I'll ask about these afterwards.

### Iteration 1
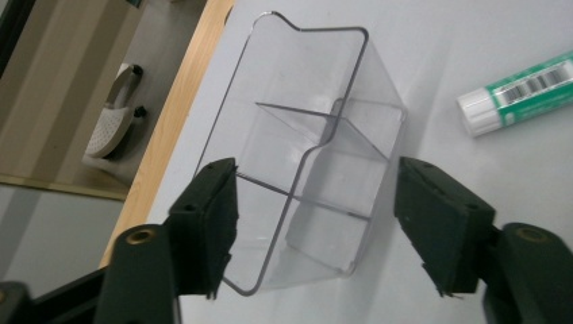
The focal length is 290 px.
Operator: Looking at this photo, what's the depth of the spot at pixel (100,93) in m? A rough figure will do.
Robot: The depth is 1.20 m.

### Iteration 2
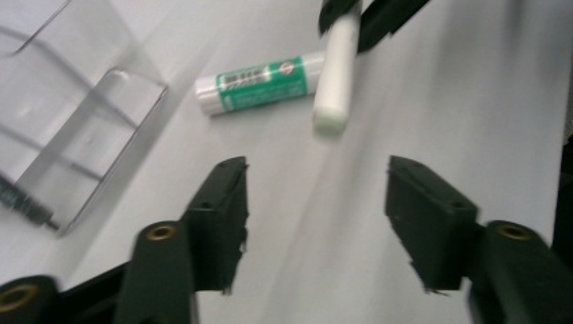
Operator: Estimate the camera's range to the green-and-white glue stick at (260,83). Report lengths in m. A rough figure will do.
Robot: Looks like 0.19 m.
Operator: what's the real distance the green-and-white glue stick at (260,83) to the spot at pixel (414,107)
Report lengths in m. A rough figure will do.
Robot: Looks like 0.10 m.
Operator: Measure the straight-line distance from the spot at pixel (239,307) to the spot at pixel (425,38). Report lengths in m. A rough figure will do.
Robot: About 0.22 m, straight-line.

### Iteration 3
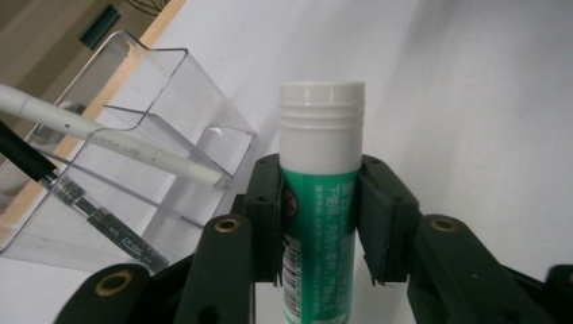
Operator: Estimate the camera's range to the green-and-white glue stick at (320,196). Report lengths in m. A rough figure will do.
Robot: 0.08 m from the camera.
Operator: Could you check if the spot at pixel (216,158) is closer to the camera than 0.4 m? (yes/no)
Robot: yes
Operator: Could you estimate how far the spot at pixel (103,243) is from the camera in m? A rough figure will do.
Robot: 0.15 m.
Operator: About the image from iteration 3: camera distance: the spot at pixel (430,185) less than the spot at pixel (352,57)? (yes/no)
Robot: yes

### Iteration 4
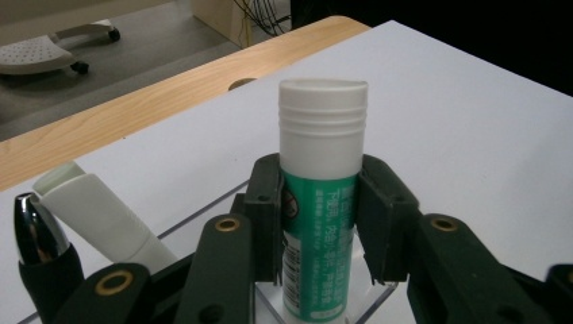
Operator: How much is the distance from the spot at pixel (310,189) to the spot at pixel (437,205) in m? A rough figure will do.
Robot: Somewhere around 0.18 m.
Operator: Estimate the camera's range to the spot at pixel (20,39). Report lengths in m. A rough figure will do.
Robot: It's about 0.99 m away.
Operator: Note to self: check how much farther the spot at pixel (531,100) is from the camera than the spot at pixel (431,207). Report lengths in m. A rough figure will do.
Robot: My estimate is 0.09 m.
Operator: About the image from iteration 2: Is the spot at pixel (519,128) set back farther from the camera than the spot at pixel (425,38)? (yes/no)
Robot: no
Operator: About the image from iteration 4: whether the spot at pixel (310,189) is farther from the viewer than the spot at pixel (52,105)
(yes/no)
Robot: no
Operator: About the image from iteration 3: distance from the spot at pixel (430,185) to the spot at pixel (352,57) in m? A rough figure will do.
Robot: roughly 0.13 m
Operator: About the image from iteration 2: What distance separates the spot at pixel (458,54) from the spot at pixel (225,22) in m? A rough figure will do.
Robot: Best guess: 0.18 m.
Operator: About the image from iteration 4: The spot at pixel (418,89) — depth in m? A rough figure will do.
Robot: Somewhere near 0.33 m.
